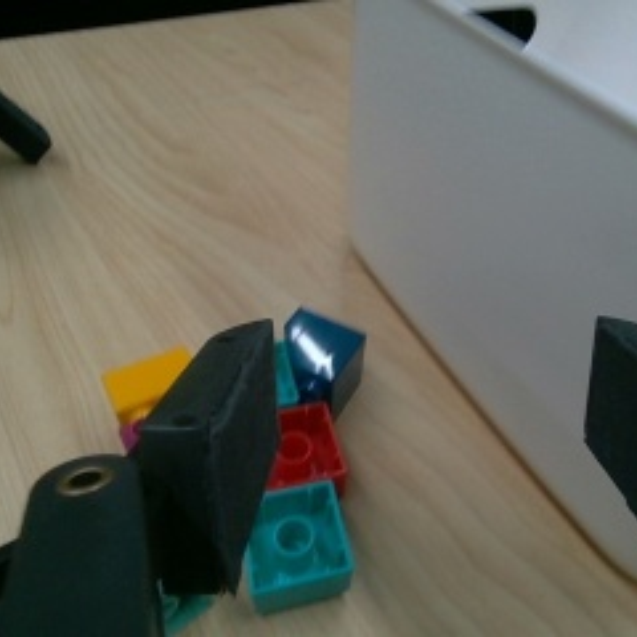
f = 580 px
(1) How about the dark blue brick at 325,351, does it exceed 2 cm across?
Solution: Yes
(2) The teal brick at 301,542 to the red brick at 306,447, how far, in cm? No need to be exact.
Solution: Approx. 3 cm
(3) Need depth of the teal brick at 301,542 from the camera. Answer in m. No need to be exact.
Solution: Approx. 0.19 m
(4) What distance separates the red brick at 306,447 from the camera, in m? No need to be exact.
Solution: Approx. 0.21 m
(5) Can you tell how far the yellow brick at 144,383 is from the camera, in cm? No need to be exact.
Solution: Approx. 21 cm
